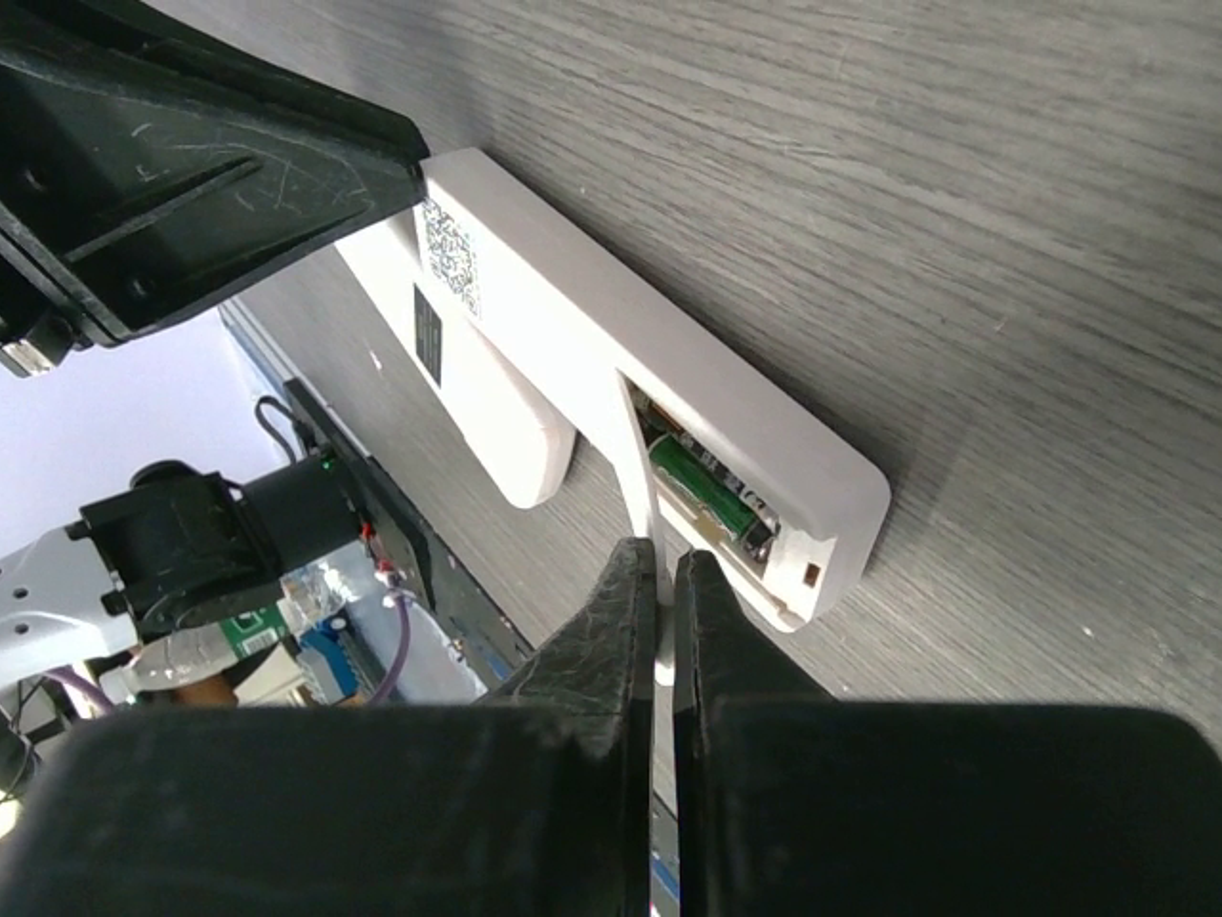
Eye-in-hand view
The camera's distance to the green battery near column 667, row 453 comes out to 6.5 inches.
